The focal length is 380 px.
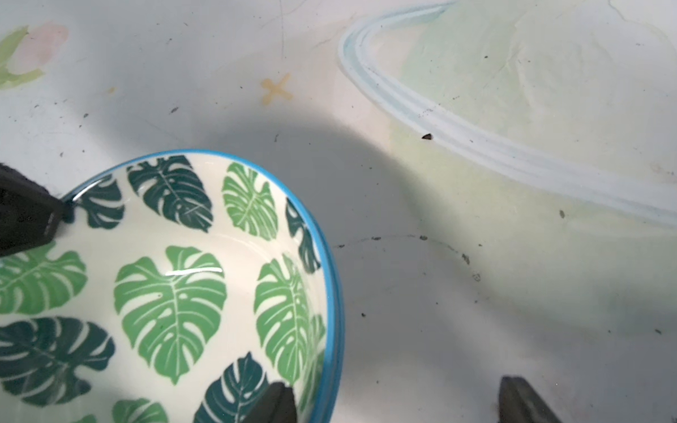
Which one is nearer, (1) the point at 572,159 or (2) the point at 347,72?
(1) the point at 572,159

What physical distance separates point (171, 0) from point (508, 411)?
1.020 feet

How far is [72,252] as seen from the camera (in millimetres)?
154

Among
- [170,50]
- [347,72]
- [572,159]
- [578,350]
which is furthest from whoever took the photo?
[170,50]

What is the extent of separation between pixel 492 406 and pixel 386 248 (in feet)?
0.241

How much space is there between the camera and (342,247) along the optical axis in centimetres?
18.7

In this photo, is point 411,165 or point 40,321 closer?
point 40,321

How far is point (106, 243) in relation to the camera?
157mm

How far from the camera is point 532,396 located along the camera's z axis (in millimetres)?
85

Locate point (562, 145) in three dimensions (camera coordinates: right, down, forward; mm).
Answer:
(111, -30, 174)

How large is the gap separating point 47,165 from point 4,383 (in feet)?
0.493

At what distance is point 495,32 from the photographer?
0.672 feet

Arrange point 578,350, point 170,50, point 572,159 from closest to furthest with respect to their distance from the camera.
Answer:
point 578,350, point 572,159, point 170,50

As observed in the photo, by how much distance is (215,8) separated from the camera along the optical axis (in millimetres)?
267

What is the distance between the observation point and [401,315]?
0.556 feet

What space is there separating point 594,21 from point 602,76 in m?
0.036

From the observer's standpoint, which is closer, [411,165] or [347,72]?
[411,165]

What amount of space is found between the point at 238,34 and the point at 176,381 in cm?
19.2

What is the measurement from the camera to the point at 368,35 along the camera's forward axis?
226 millimetres

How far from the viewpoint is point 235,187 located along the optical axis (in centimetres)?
14.8

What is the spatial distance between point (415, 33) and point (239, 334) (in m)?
0.177

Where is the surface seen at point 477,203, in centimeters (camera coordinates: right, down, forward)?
(6.7, -0.4, 17.6)

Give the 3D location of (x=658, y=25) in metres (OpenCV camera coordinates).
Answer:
(0.175, -0.095, 0.181)
